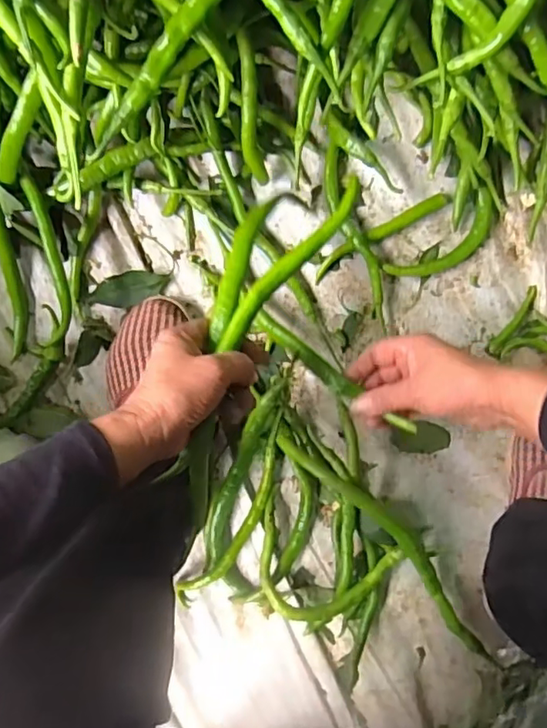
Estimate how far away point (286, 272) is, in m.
0.44
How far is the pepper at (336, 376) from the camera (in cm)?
51.4
